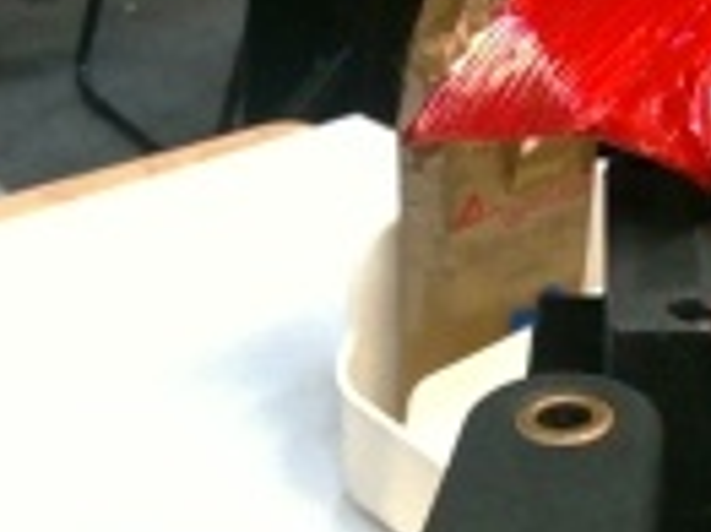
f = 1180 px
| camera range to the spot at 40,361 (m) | 0.471 |
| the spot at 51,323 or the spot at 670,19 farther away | spot at 51,323 |
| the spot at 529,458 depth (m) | 0.066 |
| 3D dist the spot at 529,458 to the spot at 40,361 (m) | 0.423 |
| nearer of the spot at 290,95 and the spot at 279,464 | spot at 279,464 |
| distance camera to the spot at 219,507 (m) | 0.410 |
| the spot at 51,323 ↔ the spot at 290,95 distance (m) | 1.148 |
